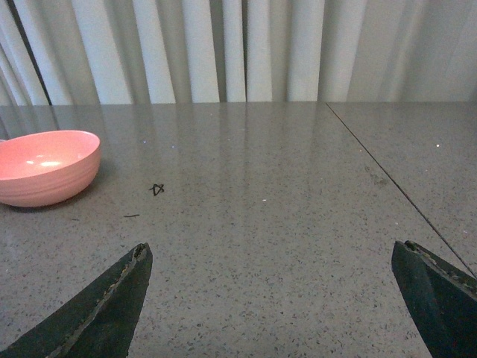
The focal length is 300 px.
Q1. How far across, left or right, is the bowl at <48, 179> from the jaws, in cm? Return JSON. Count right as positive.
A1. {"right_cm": -20}

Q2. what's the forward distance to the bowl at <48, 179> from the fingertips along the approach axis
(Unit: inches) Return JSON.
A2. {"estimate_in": 7}

